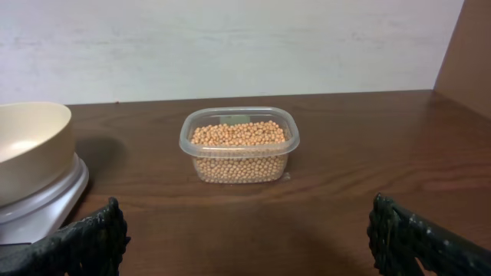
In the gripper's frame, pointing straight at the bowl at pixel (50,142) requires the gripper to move down.
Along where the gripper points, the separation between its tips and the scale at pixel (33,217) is 0.140 m.
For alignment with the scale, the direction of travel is left.
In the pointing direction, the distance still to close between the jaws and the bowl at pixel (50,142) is 0.168 m.
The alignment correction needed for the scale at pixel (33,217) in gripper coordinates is 0.236 m left and 0.126 m down.
